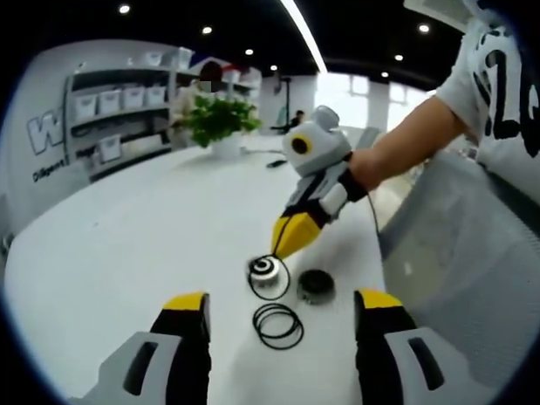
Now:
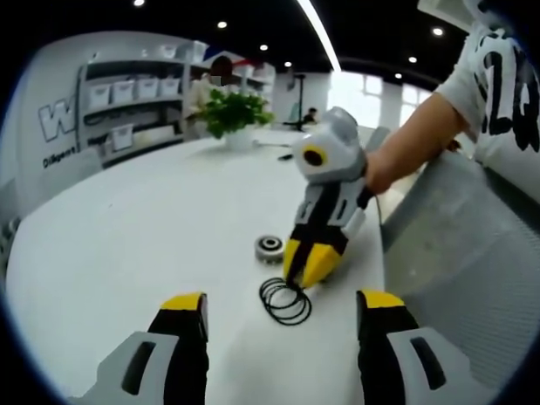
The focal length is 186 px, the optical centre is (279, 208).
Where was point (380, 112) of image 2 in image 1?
[368, 111]
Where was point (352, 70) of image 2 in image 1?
[339, 71]
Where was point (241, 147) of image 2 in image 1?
[228, 155]
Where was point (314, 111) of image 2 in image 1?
[301, 113]
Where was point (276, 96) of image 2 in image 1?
[263, 100]
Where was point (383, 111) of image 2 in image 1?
[370, 110]
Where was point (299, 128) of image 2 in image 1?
[287, 131]
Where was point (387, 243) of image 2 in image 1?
[386, 251]
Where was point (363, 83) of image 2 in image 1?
[349, 83]
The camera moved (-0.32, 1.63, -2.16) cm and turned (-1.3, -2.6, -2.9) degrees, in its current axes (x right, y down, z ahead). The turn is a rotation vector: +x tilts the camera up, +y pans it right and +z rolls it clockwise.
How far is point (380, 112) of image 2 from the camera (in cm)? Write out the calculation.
Same point in image 1: (368, 111)
Lens distortion: too large to triangulate
Depth by eye: about 361.2 cm
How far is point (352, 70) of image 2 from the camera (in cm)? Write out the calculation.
Same point in image 1: (339, 71)
Lens distortion: too large to triangulate
Depth by eye: about 350.1 cm
